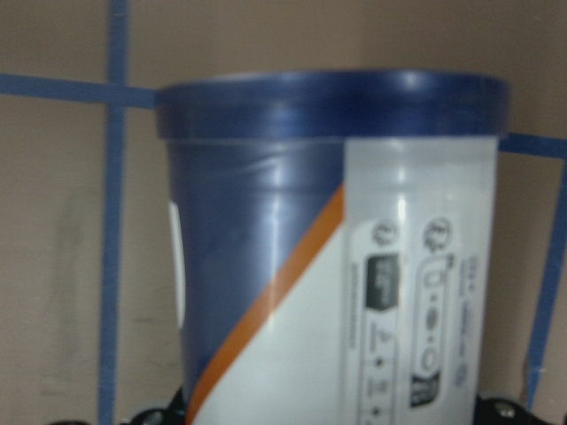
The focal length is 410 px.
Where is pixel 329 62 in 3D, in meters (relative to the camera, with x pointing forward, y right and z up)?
(0.198, 0.021, 0.073)

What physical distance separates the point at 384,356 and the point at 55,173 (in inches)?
7.25

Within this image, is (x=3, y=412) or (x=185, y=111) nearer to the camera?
(x=185, y=111)

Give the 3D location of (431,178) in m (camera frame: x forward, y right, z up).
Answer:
(0.100, 0.036, 0.009)

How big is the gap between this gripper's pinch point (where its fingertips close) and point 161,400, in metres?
0.112

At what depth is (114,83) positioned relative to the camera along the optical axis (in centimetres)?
20.0

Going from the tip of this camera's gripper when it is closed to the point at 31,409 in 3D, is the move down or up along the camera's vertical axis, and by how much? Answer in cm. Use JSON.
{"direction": "down", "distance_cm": 5.1}

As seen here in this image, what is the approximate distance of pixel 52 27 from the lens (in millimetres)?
196

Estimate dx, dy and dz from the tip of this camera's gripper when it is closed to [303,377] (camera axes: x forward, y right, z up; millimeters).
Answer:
(-62, -8, 18)

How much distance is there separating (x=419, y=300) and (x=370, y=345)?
17 mm

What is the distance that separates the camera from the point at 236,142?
9.7 cm

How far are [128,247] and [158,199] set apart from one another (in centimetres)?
3.0

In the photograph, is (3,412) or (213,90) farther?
(3,412)

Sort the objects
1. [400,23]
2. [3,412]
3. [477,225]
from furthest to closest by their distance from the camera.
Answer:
1. [3,412]
2. [400,23]
3. [477,225]

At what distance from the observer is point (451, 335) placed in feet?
0.362

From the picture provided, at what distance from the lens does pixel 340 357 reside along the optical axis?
3.89 inches

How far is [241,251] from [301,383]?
3.5 cm

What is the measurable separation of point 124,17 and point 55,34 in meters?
0.035

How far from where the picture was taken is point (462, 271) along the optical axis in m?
0.110

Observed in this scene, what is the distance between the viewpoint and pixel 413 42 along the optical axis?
0.646 feet

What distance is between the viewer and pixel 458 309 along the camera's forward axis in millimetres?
111

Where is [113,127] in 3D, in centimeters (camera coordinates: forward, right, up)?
(20.3, -8.5, 4.3)

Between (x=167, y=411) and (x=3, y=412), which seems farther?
(x=3, y=412)

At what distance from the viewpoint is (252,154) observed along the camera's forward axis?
9.6 cm

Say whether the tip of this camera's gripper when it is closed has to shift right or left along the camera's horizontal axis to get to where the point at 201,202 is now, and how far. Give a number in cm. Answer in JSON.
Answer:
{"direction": "left", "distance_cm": 3.3}

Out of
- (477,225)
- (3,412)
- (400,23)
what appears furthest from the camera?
(3,412)

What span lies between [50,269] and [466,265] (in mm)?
200
